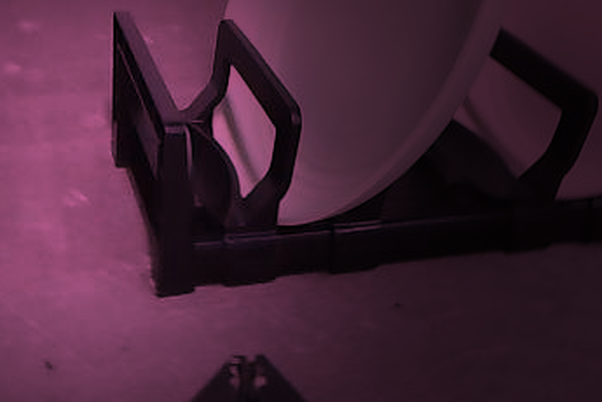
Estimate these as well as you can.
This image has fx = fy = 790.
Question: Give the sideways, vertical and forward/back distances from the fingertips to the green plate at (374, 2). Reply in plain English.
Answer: For the jaws to reach the green plate at (374, 2), they need to travel 5.7 cm right, 4.0 cm up and 25.1 cm forward.

